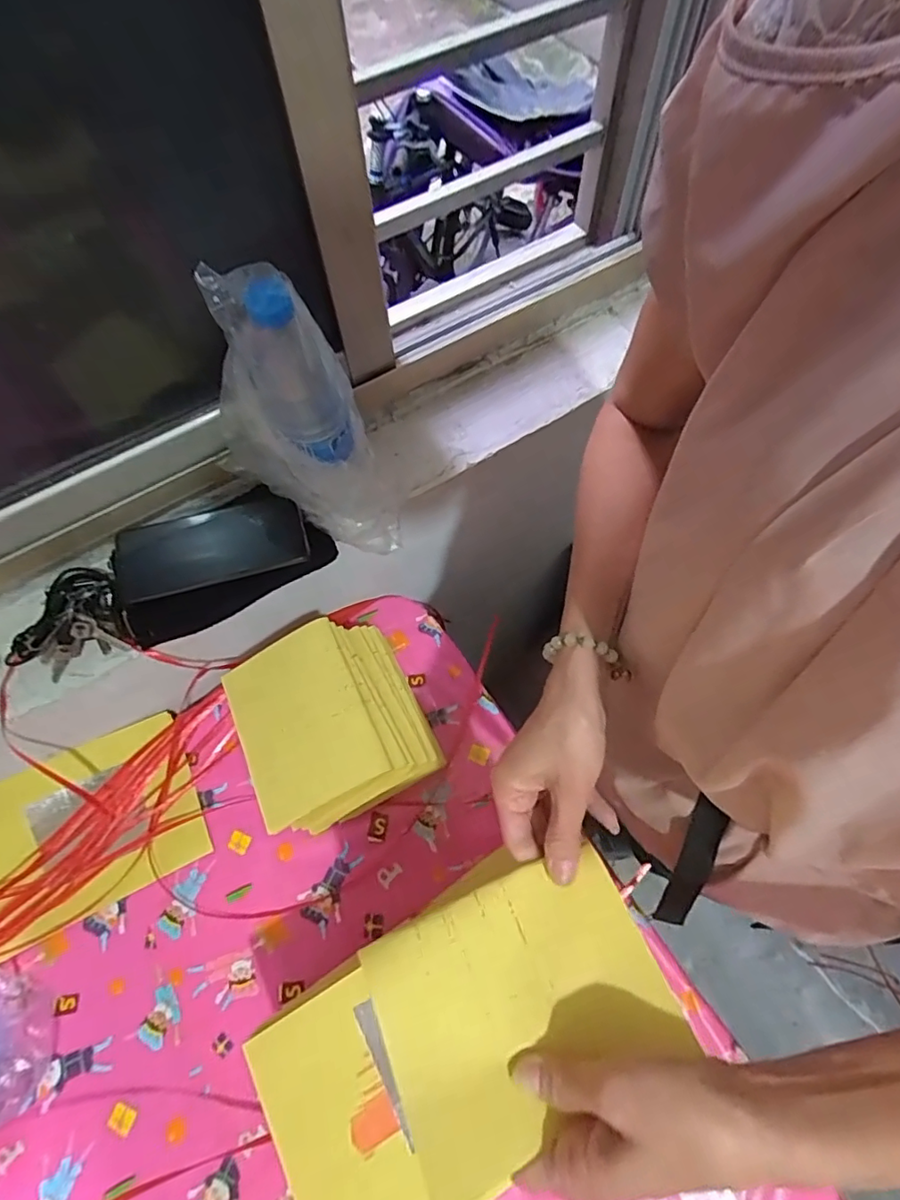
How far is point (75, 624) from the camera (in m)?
0.472
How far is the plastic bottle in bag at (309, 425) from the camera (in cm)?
47.5
